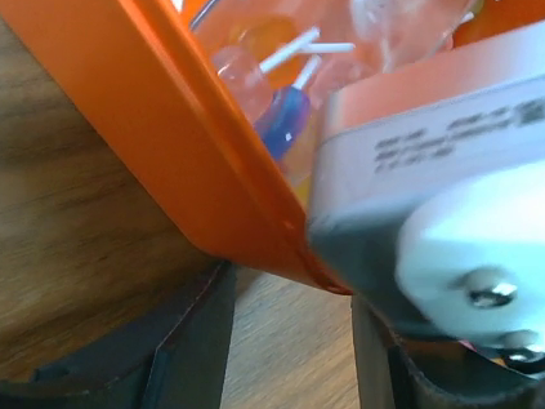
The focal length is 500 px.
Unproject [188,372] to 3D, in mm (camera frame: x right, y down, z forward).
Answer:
(-15, 31, 97)

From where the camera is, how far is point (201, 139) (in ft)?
0.316

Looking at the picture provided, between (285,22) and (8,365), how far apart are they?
4.59 inches

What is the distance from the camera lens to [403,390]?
0.224ft

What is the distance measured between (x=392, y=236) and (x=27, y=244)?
0.095 meters

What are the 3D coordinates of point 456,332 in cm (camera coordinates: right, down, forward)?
(2.5, 1.7, 6.6)

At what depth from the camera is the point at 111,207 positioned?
0.133 meters

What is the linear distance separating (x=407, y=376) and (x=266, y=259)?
0.052m

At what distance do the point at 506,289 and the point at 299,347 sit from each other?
130 mm

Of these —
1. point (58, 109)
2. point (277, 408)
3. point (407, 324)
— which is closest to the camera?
point (407, 324)

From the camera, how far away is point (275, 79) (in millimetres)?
153

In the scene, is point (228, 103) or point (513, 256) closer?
point (513, 256)

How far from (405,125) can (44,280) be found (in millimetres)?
99

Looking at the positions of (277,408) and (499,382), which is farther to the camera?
(277,408)

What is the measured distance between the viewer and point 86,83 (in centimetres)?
11.0

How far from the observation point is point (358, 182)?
6.1cm

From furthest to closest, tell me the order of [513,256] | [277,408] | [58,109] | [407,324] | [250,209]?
1. [277,408]
2. [58,109]
3. [250,209]
4. [407,324]
5. [513,256]

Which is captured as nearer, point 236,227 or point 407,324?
point 407,324

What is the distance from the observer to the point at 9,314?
0.121m

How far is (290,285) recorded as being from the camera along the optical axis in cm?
17.3

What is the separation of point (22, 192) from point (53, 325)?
0.108 feet

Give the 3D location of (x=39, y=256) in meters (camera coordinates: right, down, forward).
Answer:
(-0.055, 0.012, 0.124)

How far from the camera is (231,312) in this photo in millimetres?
142
